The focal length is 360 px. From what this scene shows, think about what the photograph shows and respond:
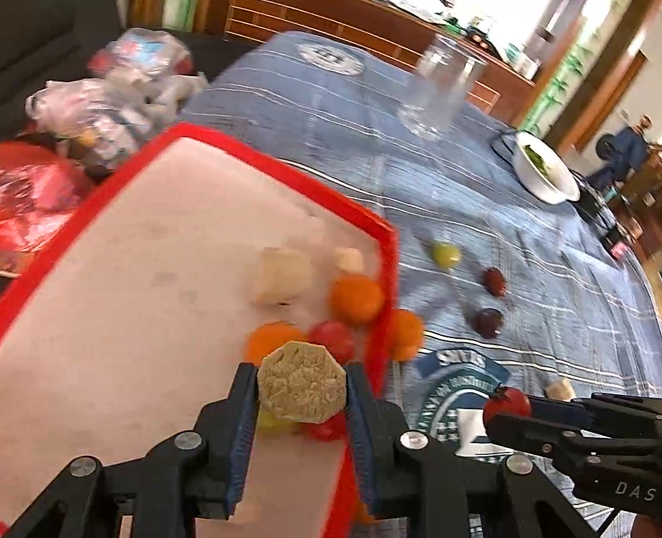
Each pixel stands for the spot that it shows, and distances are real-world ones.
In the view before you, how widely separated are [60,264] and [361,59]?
2.029 ft

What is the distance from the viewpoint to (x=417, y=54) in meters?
0.99

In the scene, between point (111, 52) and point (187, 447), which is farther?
point (111, 52)

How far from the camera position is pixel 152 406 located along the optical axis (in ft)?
0.52

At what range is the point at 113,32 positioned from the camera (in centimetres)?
79.0

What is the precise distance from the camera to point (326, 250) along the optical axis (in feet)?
0.91

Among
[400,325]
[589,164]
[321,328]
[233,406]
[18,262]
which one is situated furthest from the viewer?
[589,164]

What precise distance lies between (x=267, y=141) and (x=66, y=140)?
1.804 ft

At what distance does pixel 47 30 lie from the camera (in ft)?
1.76

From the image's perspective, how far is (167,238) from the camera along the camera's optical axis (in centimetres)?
21.9

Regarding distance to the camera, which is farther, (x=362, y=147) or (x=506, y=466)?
(x=362, y=147)

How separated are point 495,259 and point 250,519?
0.34m

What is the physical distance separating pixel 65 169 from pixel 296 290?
54.5 centimetres

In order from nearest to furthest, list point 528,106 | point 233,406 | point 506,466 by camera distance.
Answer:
point 506,466 → point 233,406 → point 528,106

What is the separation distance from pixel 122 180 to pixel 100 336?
0.11m

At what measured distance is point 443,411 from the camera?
235 mm

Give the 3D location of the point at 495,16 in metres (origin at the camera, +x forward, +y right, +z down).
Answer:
(1.035, 0.676, -0.996)

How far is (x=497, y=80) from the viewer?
1.03 meters

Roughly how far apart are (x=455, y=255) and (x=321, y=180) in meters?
0.14

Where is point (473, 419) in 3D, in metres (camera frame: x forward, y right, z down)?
(0.240, 0.111, 0.113)

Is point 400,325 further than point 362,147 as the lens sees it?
No

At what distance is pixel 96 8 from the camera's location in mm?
683

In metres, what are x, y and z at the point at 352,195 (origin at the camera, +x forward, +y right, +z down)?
(0.340, 0.022, -0.071)
